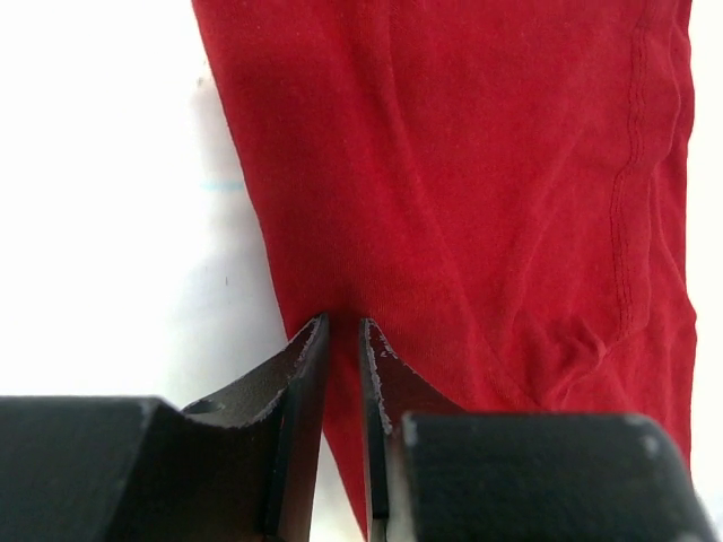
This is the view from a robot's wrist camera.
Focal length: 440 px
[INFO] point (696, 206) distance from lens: 252 mm.
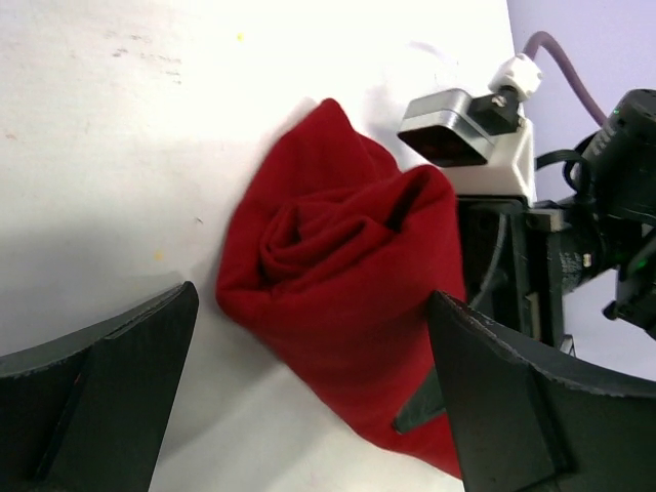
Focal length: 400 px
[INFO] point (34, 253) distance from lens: 118 mm.
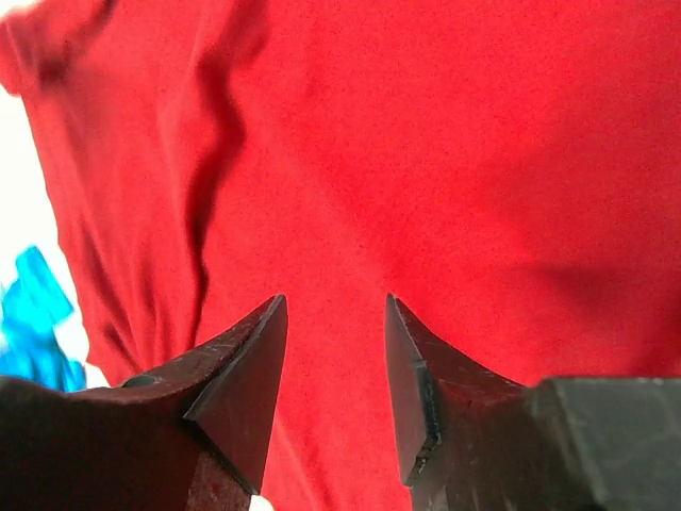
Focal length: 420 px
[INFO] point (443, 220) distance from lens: 190 mm.
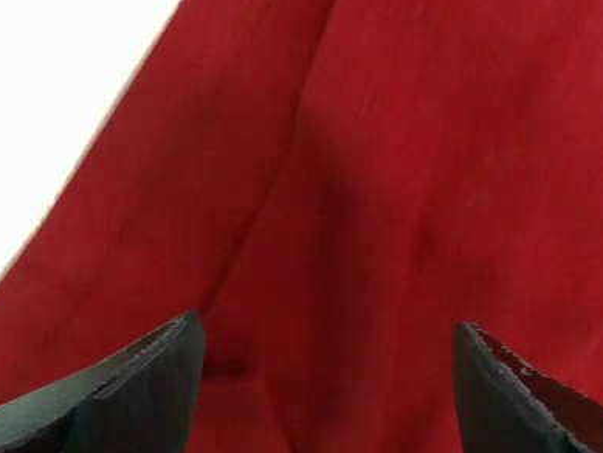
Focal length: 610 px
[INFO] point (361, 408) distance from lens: 207 mm.
